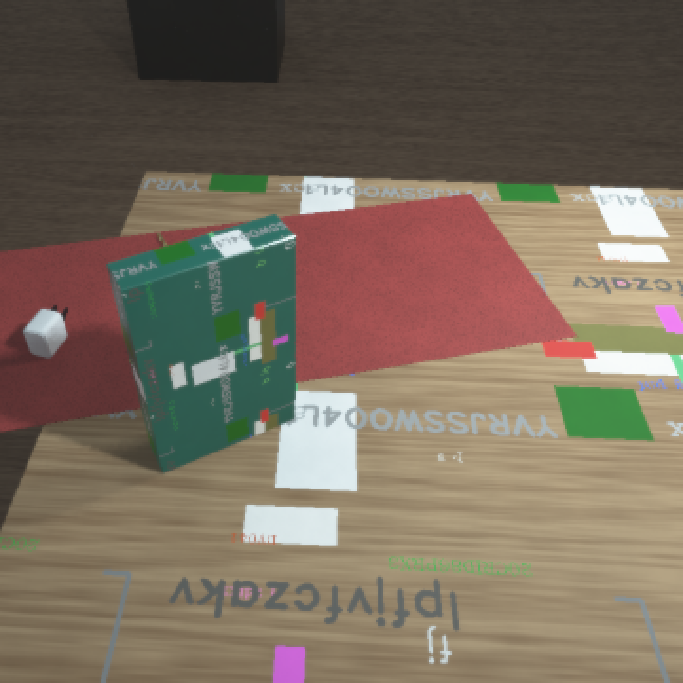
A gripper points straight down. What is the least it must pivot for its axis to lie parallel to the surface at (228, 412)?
about 0°
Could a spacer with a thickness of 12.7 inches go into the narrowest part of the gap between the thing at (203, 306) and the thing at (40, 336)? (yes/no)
no
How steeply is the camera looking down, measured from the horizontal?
about 44°
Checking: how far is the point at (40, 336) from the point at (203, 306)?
about 9.8 inches
